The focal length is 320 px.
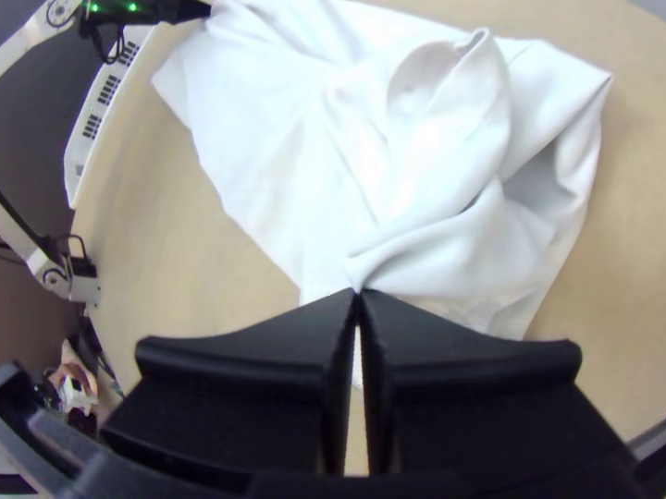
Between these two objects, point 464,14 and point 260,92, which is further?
point 260,92

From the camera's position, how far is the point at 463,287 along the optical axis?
0.123m

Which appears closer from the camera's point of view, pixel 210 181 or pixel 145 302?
pixel 210 181

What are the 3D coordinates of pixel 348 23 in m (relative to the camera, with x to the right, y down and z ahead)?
(0.010, -0.202, 0.233)

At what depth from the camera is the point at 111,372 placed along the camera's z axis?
0.431 m

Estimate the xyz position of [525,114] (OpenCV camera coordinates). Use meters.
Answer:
(0.099, -0.068, 0.131)

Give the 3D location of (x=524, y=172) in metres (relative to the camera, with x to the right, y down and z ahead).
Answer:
(0.110, -0.042, 0.154)

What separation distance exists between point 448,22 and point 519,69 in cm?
11.6

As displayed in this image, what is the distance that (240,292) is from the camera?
0.932 ft

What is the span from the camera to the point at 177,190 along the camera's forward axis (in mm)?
351

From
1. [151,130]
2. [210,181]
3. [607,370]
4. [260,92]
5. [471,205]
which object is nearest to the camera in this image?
[471,205]

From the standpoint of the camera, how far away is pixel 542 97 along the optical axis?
126mm

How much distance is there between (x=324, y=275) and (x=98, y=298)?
1.635 ft

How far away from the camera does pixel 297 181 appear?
25.1 centimetres

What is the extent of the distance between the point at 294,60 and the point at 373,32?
0.078 meters

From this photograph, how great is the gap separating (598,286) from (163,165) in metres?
0.478

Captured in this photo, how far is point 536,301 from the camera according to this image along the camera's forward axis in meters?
0.162

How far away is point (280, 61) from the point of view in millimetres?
263

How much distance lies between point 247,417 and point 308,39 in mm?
310

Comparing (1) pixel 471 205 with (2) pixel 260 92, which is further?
(2) pixel 260 92

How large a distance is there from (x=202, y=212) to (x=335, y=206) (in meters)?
0.173

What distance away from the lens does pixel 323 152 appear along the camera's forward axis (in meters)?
0.234

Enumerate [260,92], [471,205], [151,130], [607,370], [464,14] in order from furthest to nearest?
1. [151,130]
2. [260,92]
3. [464,14]
4. [607,370]
5. [471,205]
